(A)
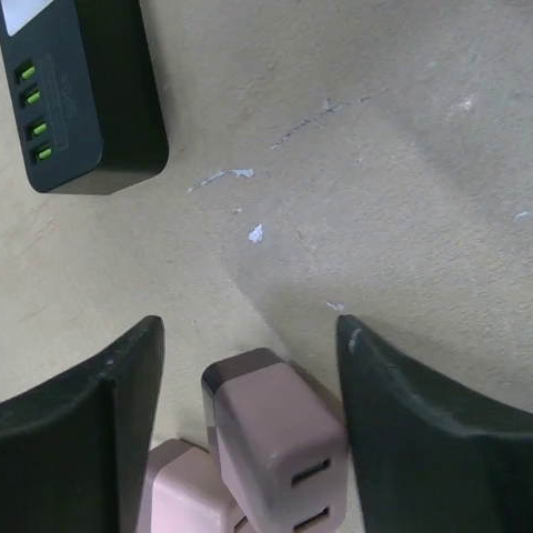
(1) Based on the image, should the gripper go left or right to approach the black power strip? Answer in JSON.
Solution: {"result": "left"}
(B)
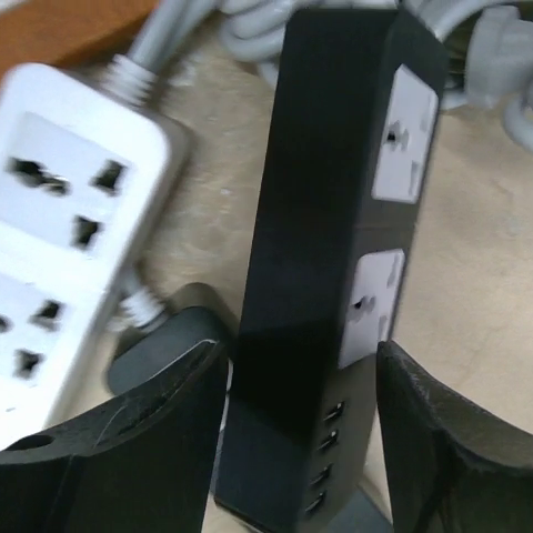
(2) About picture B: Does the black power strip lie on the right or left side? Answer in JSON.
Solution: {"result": "right"}
